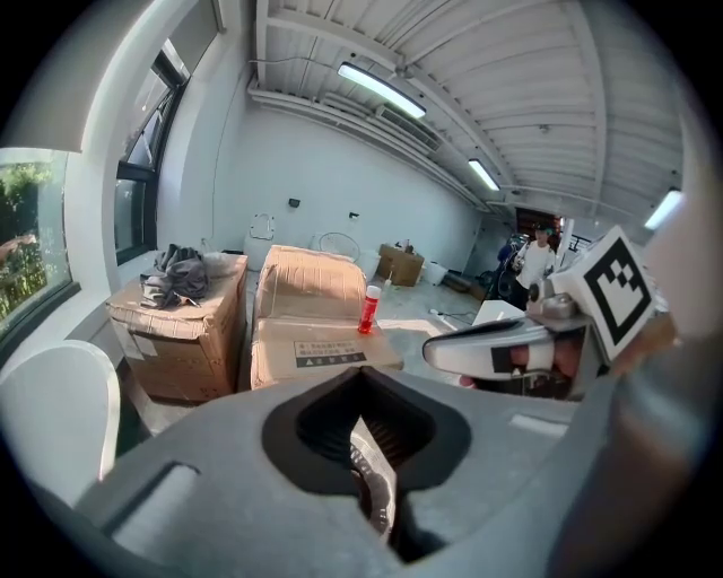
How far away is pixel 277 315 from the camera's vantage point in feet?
2.220

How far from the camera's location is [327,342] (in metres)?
0.629

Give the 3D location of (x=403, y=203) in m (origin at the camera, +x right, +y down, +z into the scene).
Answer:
(0.959, -1.834, 3.583)

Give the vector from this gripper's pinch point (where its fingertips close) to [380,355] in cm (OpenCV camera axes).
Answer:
(6.7, 22.8, 53.8)

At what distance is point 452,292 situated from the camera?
14.072 feet

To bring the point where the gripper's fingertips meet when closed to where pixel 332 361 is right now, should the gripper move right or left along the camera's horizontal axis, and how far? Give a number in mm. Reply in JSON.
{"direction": "left", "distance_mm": 106}

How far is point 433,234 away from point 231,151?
466.9 centimetres

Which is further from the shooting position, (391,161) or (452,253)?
(452,253)

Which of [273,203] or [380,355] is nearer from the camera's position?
[380,355]

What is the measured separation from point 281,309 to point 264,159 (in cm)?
284.0

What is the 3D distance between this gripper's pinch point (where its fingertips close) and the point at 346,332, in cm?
64.0

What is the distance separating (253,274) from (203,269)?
175.9cm

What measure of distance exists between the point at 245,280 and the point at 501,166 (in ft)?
13.602

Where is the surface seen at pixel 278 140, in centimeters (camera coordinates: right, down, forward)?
(-134.6, -234.8, 211.0)

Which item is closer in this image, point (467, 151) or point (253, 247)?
point (253, 247)

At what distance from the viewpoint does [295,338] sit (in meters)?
0.596

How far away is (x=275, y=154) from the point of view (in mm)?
2184

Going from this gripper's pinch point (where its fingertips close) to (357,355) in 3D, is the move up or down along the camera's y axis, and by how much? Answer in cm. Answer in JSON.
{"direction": "down", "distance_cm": 21.3}

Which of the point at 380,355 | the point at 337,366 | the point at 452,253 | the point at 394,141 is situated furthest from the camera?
the point at 452,253

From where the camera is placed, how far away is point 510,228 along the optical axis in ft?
16.760

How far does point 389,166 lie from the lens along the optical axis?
10.143 ft

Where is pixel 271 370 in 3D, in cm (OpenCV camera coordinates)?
(-26.2, 25.3, 43.4)

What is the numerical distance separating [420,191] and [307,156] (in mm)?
2629

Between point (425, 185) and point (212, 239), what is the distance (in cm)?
437.0

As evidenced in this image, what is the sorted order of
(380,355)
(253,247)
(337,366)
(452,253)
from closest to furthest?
1. (337,366)
2. (380,355)
3. (253,247)
4. (452,253)

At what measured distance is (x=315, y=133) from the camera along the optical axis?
230.3 cm

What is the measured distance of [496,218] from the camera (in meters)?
5.049
